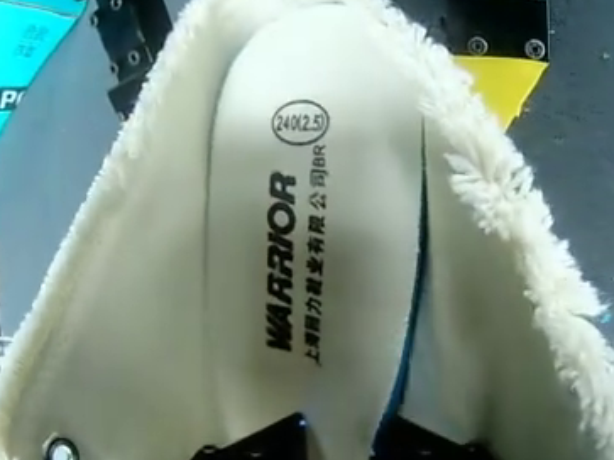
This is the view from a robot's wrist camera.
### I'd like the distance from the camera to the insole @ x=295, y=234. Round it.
9 centimetres

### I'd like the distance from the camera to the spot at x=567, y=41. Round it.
8 centimetres

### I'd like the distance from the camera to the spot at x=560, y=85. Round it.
8 centimetres

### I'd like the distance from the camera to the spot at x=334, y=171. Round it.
9 centimetres

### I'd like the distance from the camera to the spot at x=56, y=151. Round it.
21 centimetres

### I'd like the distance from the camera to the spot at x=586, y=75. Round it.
7 centimetres

